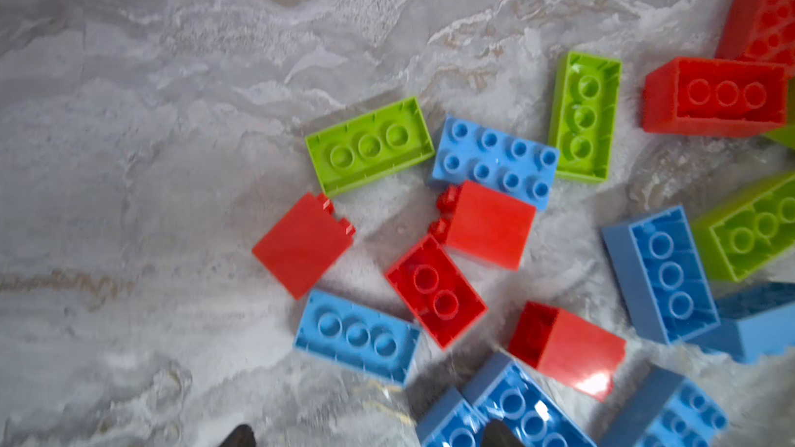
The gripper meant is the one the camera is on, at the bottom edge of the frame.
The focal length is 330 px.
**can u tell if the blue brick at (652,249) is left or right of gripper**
right

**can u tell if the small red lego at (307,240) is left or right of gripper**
left

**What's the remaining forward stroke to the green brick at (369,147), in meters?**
0.125

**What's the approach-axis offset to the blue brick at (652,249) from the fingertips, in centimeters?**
10.1

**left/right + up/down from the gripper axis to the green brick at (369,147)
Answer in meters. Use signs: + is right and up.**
(0.003, 0.055)

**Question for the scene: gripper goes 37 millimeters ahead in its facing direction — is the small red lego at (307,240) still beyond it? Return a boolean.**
True

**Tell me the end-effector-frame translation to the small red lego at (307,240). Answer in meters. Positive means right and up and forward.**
(-0.027, 0.022, 0.082)

